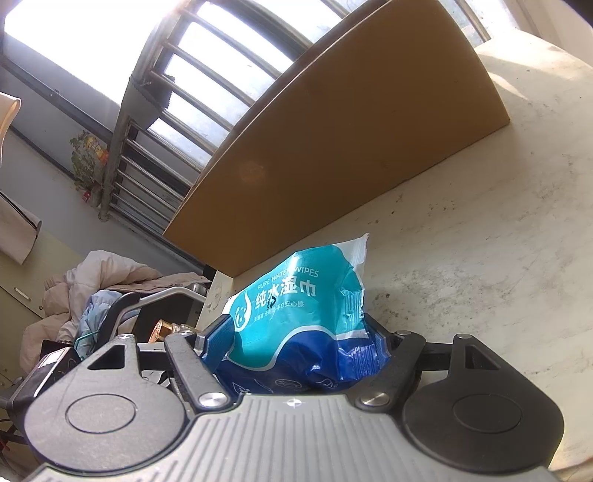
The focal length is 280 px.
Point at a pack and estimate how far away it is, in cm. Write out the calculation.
Position in the image: (296, 326)
Endpoints: (203, 344), (364, 311)
Size in pixels = sqrt((364 - 203)^2 + (344 - 311)^2) = 164 px
Physical size: about 6.0 cm
Distance = focal length * physical size / size in pixels = 280 * 6.0 / 164 = 10.2 cm
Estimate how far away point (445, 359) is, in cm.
7.7
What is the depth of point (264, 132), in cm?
17.8
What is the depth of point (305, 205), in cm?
22.8
